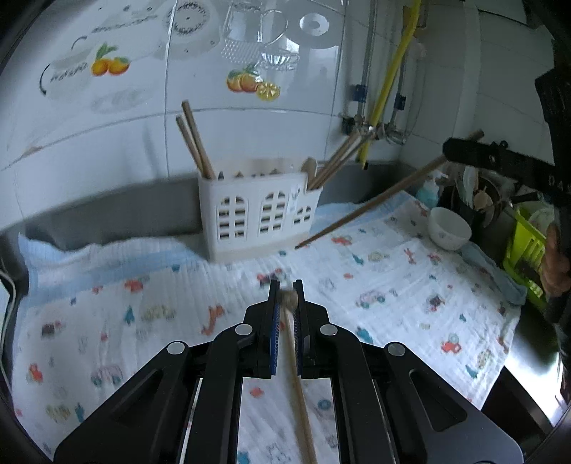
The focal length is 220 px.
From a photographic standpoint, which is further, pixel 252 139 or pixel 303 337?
pixel 252 139

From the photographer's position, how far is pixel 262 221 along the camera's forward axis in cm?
32.1

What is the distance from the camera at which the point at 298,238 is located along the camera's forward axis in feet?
1.29

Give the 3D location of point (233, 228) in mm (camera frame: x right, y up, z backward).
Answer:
(-77, 4, -305)

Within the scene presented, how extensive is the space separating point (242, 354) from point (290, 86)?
413 mm

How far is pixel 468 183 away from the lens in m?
0.45

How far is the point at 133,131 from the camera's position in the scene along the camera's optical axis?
24.8 cm

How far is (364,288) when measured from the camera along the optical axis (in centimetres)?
32.2

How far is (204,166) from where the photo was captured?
0.23 metres

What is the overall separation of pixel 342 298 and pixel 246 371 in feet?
0.85

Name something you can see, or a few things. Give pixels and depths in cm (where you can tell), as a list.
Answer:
- white bowl (449,228)
- patterned cloth (393,286): 33.0 cm
- wooden chopstick (299,396): 18.0 cm
- white plastic utensil holder (259,211): 30.6 cm
- green rack (525,250)
- blue bottle (428,191): 49.9 cm

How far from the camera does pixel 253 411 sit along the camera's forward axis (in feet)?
0.53

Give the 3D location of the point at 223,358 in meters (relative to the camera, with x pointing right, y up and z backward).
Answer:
(-0.021, -0.042, -0.061)

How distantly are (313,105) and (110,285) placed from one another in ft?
1.59

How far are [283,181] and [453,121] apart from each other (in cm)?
54.0

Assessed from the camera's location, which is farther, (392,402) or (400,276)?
(400,276)

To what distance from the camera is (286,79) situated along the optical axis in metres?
0.33

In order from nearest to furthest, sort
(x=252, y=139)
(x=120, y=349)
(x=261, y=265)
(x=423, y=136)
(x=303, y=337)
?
(x=303, y=337) → (x=120, y=349) → (x=261, y=265) → (x=252, y=139) → (x=423, y=136)
